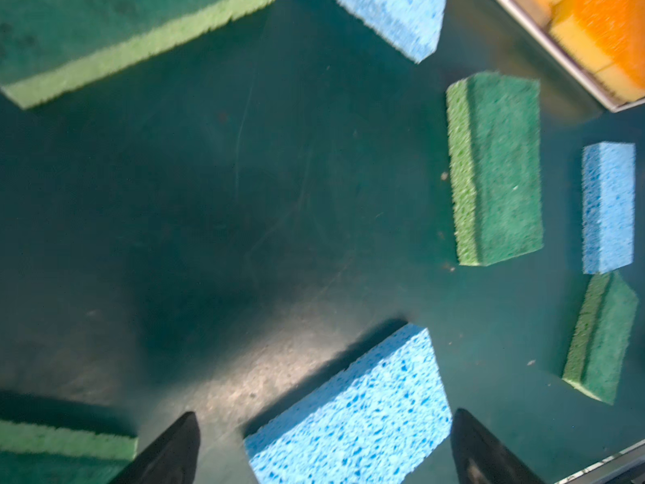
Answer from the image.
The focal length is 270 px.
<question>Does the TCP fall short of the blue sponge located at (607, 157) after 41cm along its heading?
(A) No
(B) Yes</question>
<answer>(A)</answer>
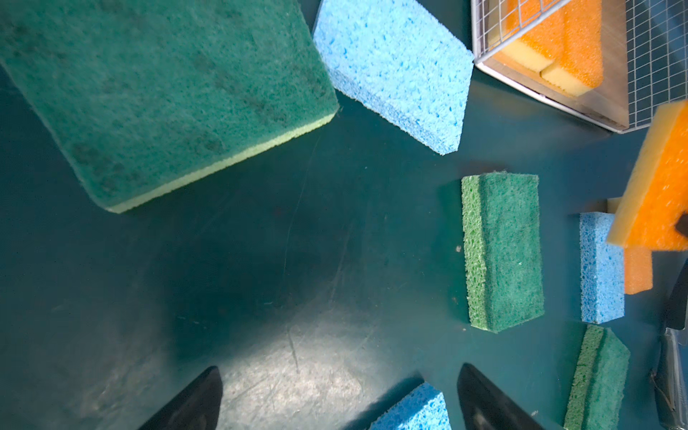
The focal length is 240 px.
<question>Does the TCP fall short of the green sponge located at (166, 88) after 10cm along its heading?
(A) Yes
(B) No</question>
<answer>(B)</answer>
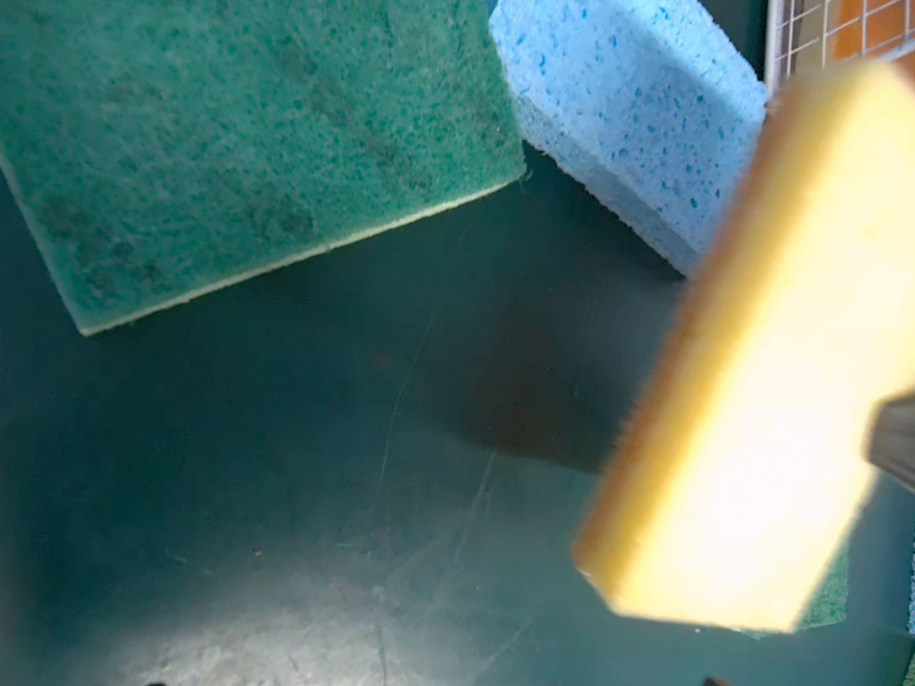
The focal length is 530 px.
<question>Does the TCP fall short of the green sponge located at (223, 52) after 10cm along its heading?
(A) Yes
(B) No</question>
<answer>(B)</answer>
